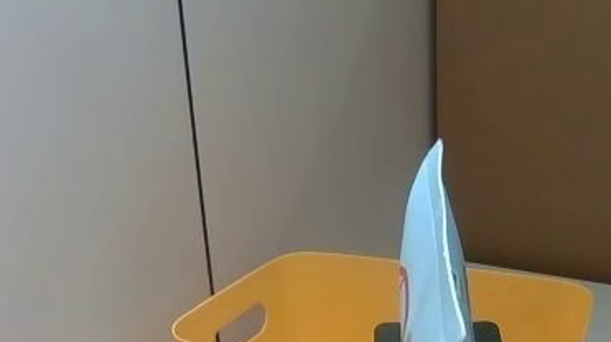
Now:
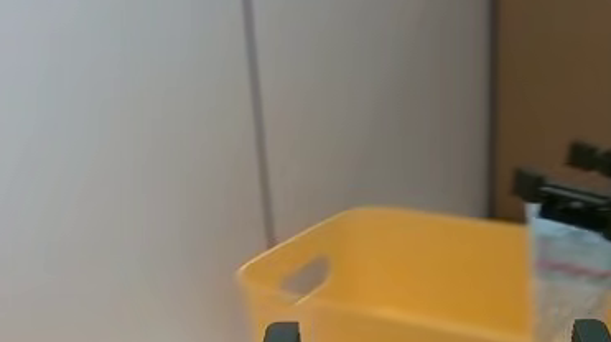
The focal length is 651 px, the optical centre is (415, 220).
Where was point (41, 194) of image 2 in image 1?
out of view
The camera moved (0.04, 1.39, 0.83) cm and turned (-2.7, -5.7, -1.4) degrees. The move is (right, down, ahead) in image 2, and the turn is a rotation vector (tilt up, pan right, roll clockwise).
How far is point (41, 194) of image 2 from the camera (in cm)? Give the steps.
Match in image 1: out of view, so can't triangulate
Depth ≈ 41.2 cm
